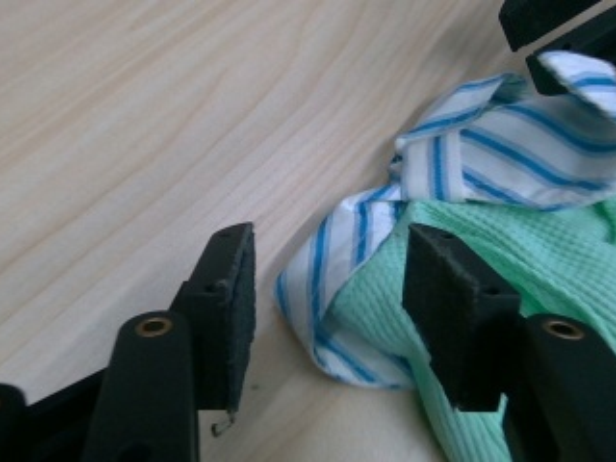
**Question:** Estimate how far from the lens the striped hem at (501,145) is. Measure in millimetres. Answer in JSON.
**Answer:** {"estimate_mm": 158}

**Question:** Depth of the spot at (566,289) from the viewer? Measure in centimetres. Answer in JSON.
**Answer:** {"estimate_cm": 13}

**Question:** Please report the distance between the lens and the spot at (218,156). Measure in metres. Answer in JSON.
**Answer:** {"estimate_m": 0.16}

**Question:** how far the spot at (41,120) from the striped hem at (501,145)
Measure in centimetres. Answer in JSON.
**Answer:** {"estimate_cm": 18}

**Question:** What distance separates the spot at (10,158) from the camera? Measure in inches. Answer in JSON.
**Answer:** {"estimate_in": 6}

